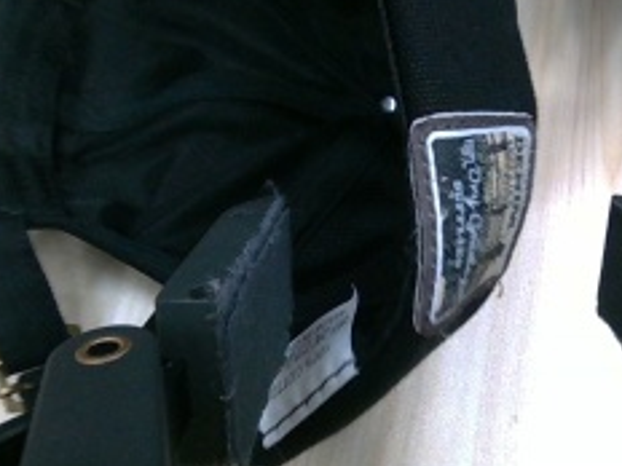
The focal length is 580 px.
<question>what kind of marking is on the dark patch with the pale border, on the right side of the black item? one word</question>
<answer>lettering</answer>
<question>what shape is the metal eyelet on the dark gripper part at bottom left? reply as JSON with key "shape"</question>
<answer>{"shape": "round"}</answer>
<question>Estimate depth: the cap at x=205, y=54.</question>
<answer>Roughly 9.0 inches.</answer>
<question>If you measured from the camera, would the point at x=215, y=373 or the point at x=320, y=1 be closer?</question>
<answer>The point at x=215, y=373.</answer>
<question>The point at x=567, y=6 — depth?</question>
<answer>Roughly 9.8 inches.</answer>
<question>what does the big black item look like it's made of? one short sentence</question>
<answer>It looks like it's made of black fabric.</answer>
